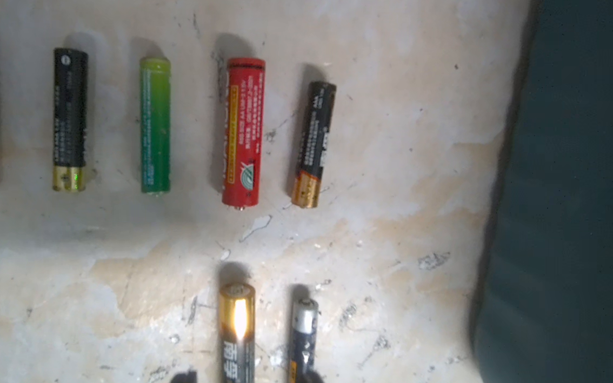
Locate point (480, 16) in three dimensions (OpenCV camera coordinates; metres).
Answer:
(0.067, -0.064, 0.152)

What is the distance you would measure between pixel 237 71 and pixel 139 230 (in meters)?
0.07

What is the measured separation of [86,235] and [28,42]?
2.52 inches

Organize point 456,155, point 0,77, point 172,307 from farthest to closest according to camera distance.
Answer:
point 456,155 > point 172,307 > point 0,77

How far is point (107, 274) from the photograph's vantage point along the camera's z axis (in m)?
0.13

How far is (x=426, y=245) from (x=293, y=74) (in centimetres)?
8.9

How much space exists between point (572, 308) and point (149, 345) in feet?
0.47

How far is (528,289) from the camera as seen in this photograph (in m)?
0.14

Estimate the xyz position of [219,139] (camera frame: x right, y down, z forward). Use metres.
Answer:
(-0.033, -0.018, 0.130)

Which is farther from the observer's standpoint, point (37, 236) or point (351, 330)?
point (351, 330)

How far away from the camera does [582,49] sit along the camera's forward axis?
13.1 cm

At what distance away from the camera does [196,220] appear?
133 millimetres

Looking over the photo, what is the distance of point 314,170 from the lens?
13.4 centimetres

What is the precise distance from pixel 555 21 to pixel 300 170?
0.344 feet

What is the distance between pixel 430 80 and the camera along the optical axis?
15.1 cm

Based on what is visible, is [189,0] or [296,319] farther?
[296,319]

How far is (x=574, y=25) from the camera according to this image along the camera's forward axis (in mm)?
135

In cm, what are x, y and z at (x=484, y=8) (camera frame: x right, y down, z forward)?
(6.8, -6.7, 15.2)

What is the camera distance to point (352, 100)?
0.469 feet

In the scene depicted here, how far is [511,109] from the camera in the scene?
0.538ft

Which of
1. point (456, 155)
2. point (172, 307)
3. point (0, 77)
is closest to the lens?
point (0, 77)
